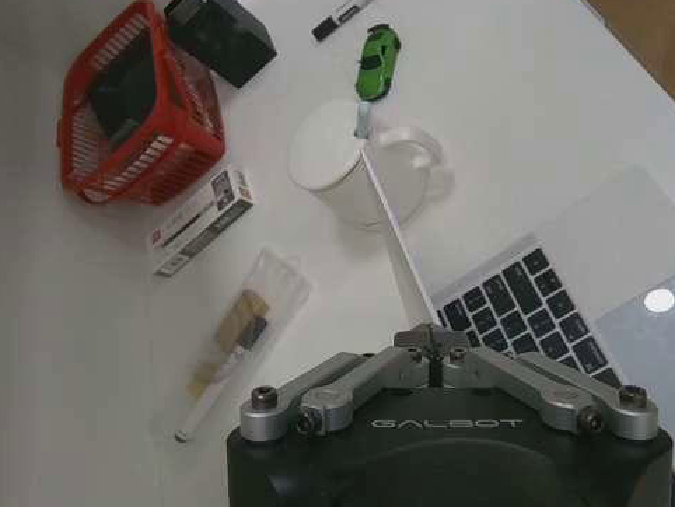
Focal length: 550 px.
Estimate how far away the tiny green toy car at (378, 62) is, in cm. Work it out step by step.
True size: about 3.6 cm
Endpoints: (361, 58), (394, 67)
Size in pixels = sqrt((394 - 361)^2 + (67 - 58)^2) = 34 px
Depth = focal length * true size / size in pixels = 550 * 3.6 / 34 = 58.2 cm
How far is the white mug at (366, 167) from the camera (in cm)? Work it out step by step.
True size: about 12.2 cm
Endpoints: (297, 134), (423, 195)
Size in pixels = sqrt((423 - 297)^2 + (195 - 134)^2) = 140 px
Depth = focal length * true size / size in pixels = 550 * 12.2 / 140 = 47.9 cm
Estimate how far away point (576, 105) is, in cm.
45.2
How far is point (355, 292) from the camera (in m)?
0.501
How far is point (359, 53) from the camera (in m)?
0.622
